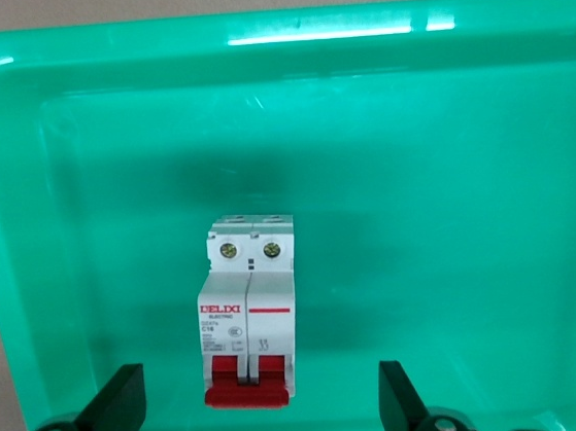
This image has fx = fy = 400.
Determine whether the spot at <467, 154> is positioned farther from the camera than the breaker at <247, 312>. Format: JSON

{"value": true}

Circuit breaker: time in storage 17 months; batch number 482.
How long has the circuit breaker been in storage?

17 months.

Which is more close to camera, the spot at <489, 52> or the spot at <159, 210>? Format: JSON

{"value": "spot at <489, 52>"}

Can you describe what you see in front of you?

I see a shiny green plastic tray with a white two-pole DELIXI circuit breaker lying in it. The breaker has a red switch and two screw terminals. My black gripper fingers show at the bottom, on either side of it, and a bit of brownish surface is visible beyond the tray's edge.

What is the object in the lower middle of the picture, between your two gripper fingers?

A circuit breaker.

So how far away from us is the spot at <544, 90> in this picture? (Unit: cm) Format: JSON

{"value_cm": 18.7}

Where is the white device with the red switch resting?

In the green tray.

